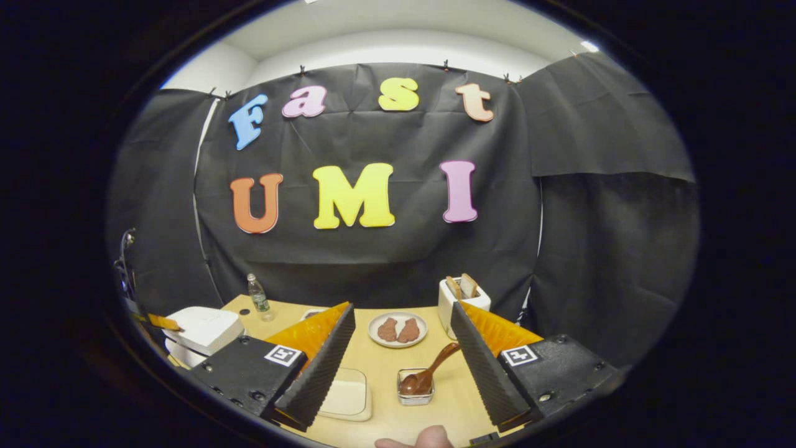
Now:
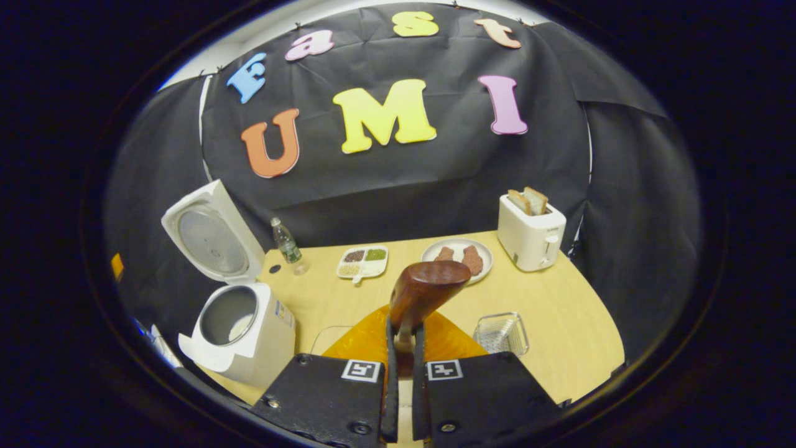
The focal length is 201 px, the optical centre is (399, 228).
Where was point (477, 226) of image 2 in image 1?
[421, 301]
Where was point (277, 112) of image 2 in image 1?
[264, 173]
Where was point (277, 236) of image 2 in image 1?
[251, 288]
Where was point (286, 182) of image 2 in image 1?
[263, 241]
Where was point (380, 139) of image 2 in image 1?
[346, 220]
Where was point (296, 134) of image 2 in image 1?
[277, 199]
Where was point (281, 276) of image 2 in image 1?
[250, 319]
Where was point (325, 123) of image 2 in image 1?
[303, 195]
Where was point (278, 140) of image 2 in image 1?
[261, 201]
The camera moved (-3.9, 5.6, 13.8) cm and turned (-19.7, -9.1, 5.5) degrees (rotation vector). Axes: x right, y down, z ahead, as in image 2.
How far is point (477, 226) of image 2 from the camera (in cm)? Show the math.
Match in image 1: (421, 301)
Lens distortion: too large to triangulate
Depth by eye ≈ 77.4 cm
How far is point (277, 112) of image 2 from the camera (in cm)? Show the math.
Match in image 1: (264, 173)
Lens distortion: too large to triangulate
Depth by eye ≈ 57.4 cm
